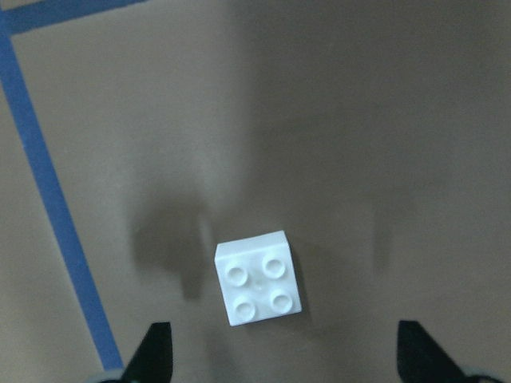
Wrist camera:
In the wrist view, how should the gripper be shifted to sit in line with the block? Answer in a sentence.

It needs 14mm to the left and 26mm up.

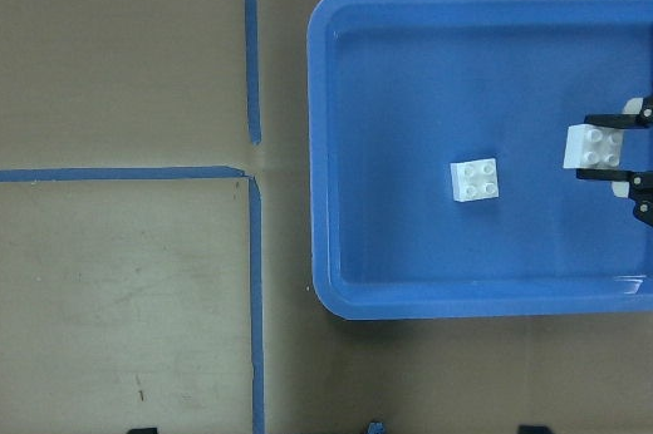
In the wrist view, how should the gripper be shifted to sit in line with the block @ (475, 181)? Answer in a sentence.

It needs 133mm to the right and 56mm up.

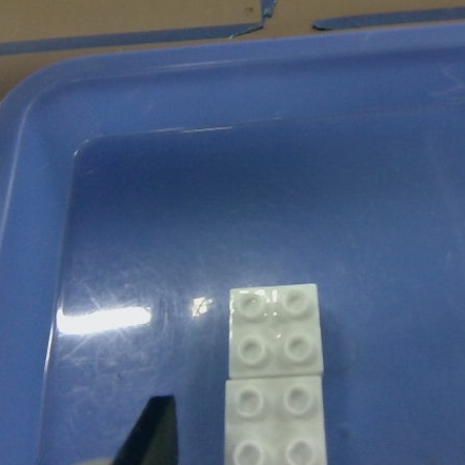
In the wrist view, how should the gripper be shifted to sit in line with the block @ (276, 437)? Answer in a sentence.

It needs 15mm to the left and 8mm down.

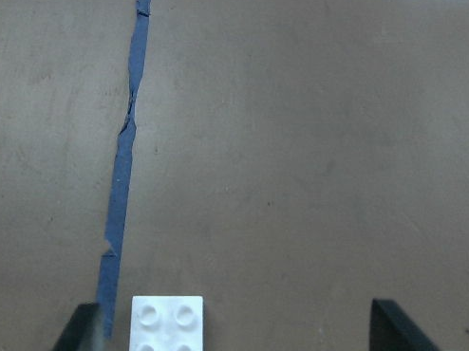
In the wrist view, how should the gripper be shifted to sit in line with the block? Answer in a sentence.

It needs 27mm to the left and 23mm down.

